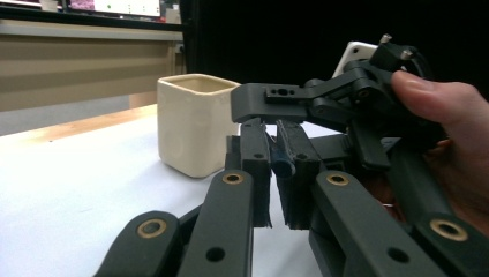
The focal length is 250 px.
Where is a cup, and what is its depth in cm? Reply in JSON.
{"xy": [196, 124], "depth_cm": 26.7}
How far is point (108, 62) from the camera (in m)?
1.504
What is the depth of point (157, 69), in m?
1.787
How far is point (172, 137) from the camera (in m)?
0.291
